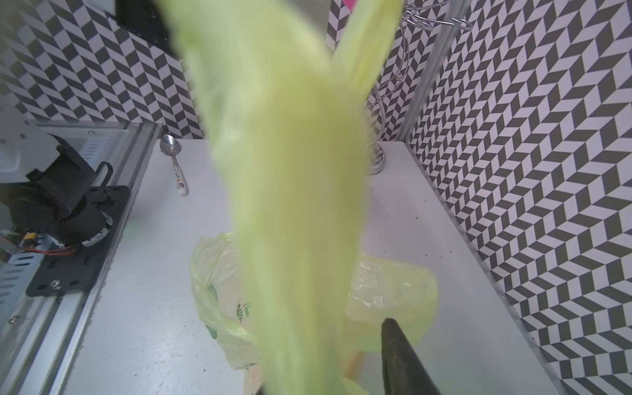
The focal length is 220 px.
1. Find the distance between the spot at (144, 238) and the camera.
15.7 in
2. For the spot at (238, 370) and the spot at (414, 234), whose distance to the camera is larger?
the spot at (414, 234)
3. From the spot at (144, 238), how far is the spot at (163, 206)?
2.8 in
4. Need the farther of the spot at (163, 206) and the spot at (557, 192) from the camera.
the spot at (163, 206)
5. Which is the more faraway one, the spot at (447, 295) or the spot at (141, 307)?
the spot at (447, 295)
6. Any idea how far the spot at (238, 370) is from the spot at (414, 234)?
17.1 in
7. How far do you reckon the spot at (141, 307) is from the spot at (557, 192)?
27.3 in
